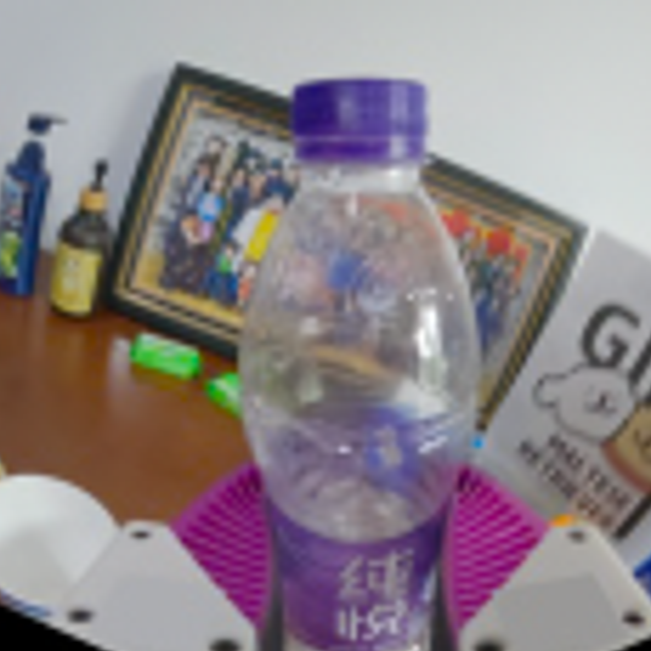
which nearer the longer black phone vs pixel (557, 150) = Can't see any longer black phone.
distance camera to the purple cap = 3.4 inches.
